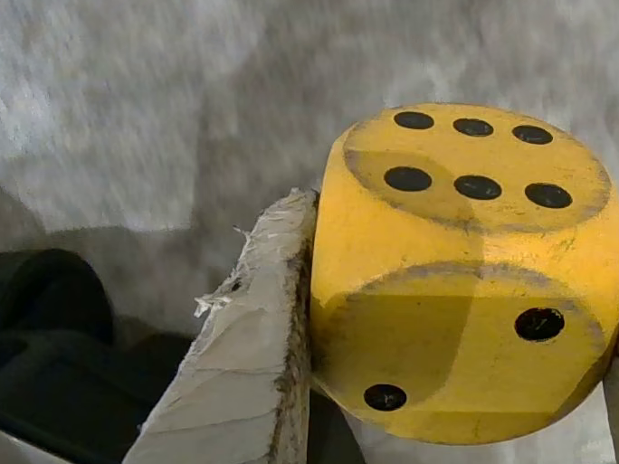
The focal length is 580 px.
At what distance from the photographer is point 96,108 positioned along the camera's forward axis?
0.494 meters

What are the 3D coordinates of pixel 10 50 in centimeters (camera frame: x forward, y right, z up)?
(49.0, -22.3, 13.8)

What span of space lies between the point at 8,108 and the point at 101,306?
0.176 meters

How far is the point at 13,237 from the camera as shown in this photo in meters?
0.556

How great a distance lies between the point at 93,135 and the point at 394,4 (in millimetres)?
260

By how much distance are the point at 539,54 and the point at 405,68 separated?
3.85 inches

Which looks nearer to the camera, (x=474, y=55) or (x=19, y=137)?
(x=474, y=55)

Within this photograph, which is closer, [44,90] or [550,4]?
[550,4]

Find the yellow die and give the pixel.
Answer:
[468,271]

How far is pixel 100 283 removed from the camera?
0.549 m

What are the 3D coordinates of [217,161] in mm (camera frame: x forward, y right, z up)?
(490, -71, 56)

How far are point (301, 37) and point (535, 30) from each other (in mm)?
169

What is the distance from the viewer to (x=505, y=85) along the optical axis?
1.385 feet

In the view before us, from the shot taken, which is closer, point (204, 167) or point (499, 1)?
point (499, 1)

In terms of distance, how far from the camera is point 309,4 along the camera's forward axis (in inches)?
16.96

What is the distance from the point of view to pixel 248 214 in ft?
1.657

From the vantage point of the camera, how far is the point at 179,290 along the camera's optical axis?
54.4 cm

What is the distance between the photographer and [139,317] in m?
0.564
